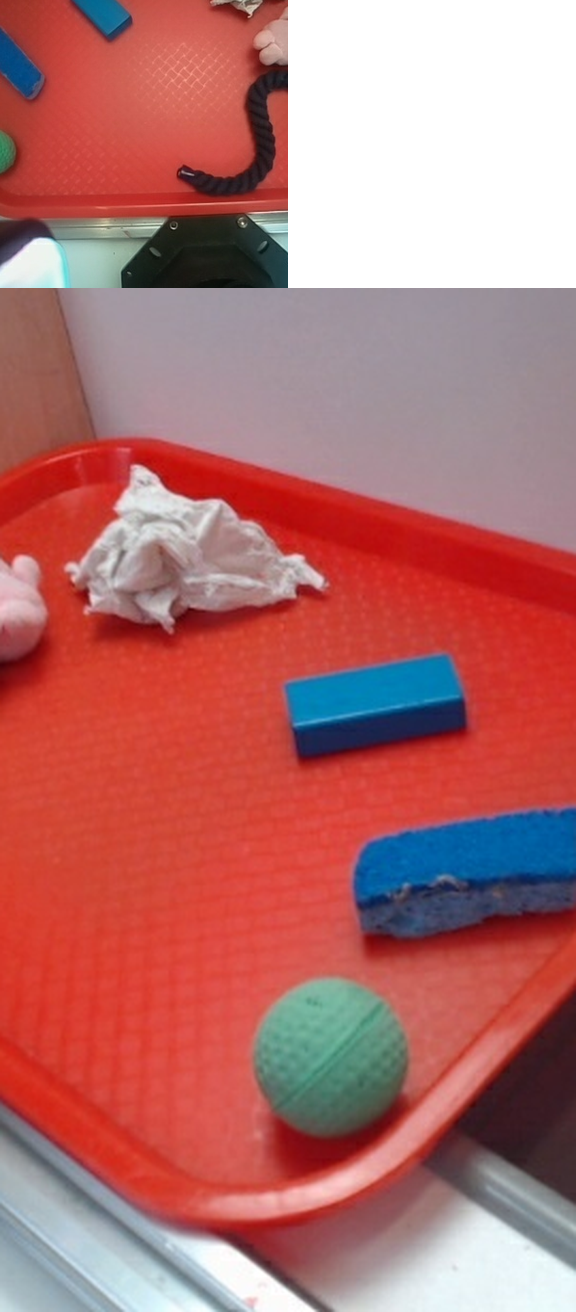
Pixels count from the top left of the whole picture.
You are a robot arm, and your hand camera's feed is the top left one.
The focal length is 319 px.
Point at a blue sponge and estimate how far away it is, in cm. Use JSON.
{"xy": [13, 62], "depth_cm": 28.0}
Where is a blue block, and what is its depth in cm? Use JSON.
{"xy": [99, 6], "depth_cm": 28.9}
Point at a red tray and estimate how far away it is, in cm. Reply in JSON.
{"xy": [180, 200], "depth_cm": 28.0}
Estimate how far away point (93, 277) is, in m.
0.283
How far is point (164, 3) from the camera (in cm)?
30.1
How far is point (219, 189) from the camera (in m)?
0.281
